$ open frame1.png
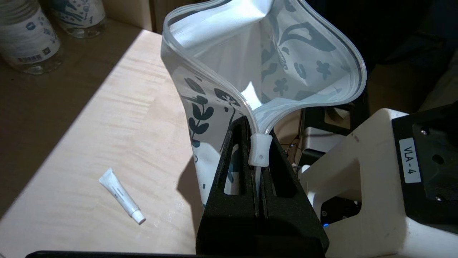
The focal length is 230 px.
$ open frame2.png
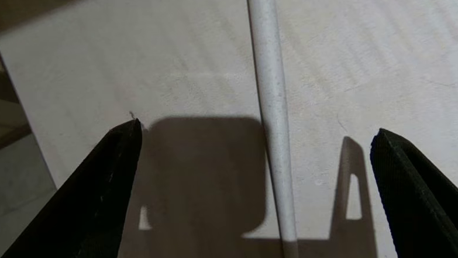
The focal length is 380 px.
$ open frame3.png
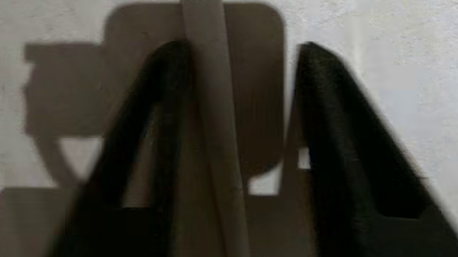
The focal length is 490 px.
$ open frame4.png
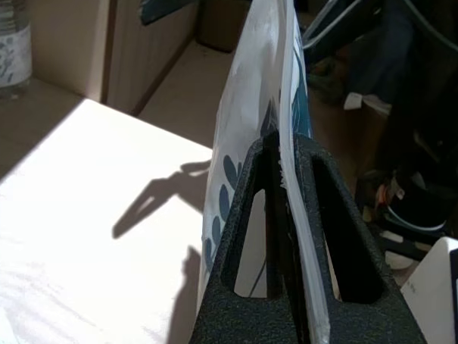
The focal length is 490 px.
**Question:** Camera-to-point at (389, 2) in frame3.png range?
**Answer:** Looks like 0.136 m.

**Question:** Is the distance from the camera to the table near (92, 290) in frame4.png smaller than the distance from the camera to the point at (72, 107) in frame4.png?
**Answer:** yes

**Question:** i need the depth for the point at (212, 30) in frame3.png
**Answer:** The depth is 0.137 m.

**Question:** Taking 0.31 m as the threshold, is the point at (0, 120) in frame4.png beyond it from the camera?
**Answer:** yes

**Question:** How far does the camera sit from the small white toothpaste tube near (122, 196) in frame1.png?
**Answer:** Approximately 0.262 m.

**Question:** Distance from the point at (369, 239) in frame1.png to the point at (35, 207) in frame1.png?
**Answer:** About 0.336 m.

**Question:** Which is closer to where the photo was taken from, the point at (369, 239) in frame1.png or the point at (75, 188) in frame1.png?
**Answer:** Going with the point at (369, 239) in frame1.png.

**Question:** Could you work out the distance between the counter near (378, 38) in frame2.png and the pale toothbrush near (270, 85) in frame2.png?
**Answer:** About 0.051 m apart.

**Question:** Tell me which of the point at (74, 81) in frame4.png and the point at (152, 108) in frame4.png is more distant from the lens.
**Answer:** The point at (152, 108) in frame4.png is further away.

